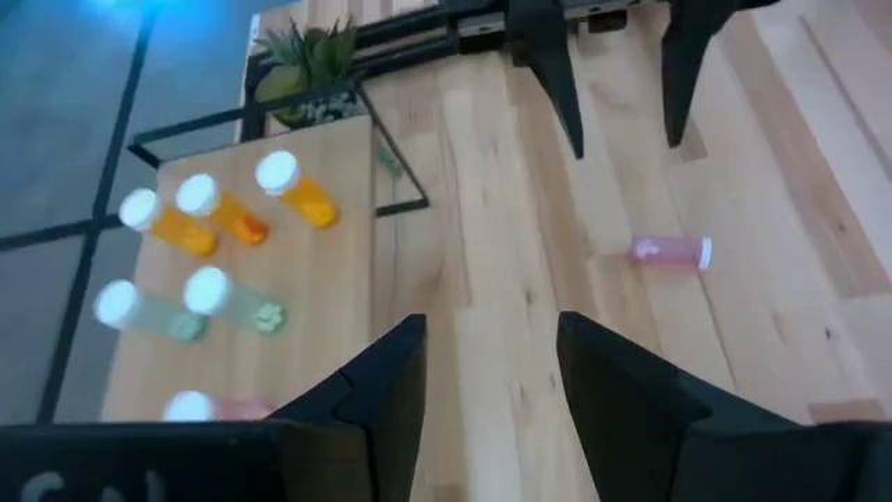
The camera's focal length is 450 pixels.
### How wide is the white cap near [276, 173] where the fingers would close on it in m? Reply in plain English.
The white cap near [276, 173]: about 0.026 m.

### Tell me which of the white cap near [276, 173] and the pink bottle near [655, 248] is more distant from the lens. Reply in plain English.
It would be the pink bottle.

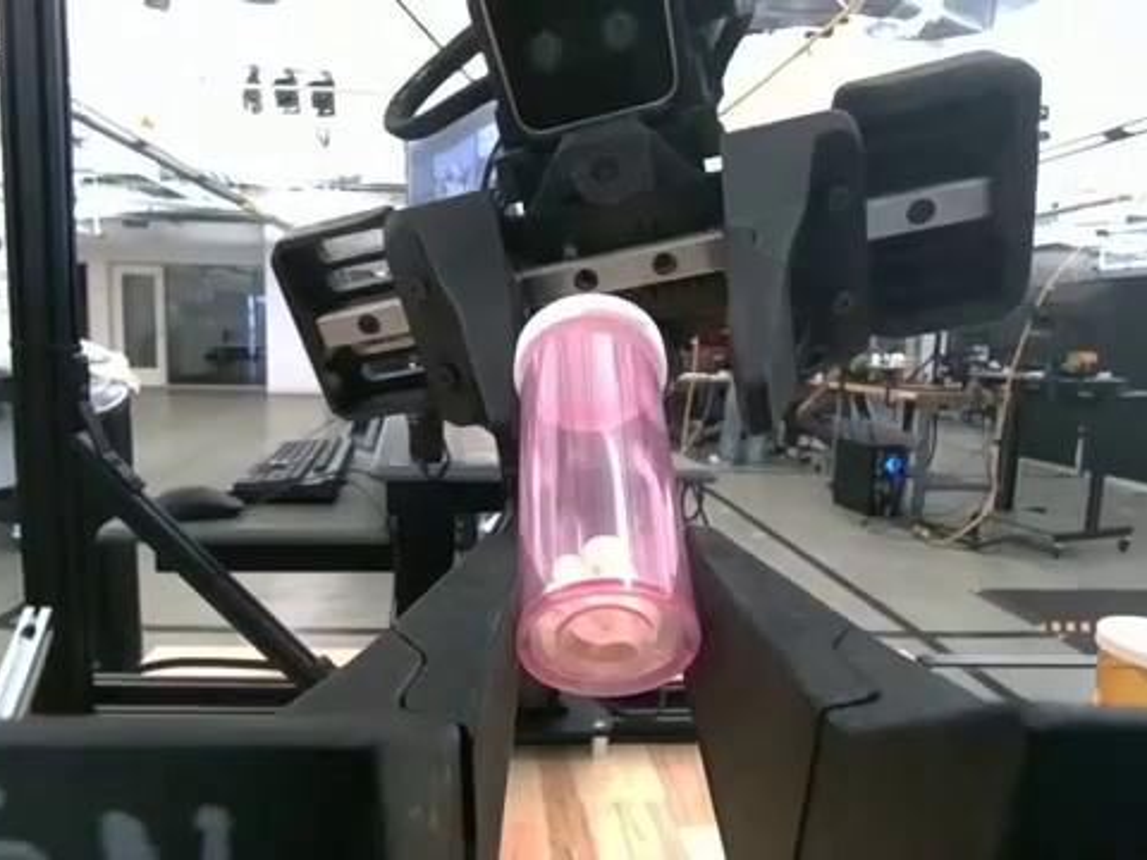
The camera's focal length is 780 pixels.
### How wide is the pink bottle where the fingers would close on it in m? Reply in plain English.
The pink bottle: about 0.021 m.

